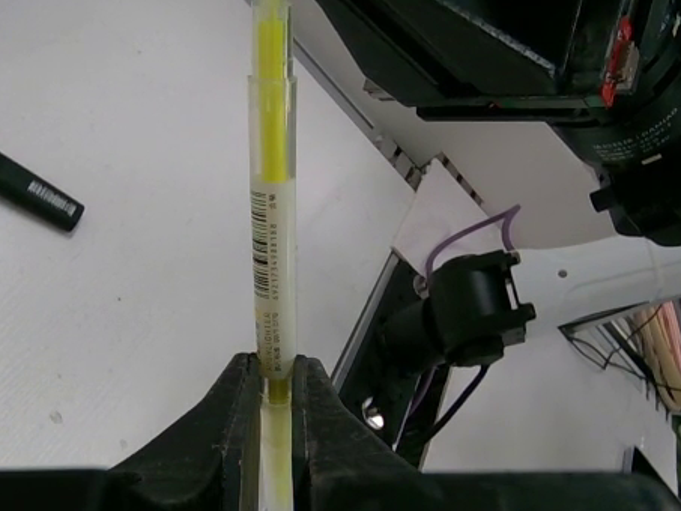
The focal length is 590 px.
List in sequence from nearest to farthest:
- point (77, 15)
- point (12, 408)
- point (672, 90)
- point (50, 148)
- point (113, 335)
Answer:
point (672, 90)
point (12, 408)
point (113, 335)
point (50, 148)
point (77, 15)

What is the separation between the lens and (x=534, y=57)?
139 millimetres

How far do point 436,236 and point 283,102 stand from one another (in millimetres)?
611

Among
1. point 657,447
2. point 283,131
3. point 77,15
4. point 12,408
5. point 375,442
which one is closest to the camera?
point 375,442

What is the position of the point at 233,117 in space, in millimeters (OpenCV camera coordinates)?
(-102, -130, 564)

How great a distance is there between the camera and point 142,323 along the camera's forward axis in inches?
16.24

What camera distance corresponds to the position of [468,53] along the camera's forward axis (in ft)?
0.46

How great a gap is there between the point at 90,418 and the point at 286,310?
0.948ft

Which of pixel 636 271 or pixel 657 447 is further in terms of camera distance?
pixel 657 447

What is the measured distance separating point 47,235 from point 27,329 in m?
0.07

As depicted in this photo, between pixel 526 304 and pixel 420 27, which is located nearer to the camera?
pixel 420 27

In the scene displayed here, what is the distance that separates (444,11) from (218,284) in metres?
0.37

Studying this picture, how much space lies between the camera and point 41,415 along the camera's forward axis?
0.34 m

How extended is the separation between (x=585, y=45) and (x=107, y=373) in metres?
0.34

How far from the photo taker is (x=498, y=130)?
0.75 meters

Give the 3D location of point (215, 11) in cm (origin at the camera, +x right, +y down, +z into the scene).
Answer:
(-12.8, -24.7, 60.9)

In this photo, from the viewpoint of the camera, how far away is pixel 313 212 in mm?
586

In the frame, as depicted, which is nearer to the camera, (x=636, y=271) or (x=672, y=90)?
(x=672, y=90)

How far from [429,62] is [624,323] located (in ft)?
3.15

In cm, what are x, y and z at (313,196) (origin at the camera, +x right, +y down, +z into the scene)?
(-2.8, -5.9, 59.6)

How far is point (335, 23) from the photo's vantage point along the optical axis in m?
0.14

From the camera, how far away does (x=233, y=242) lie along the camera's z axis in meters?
0.50

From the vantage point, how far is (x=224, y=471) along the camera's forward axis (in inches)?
2.91
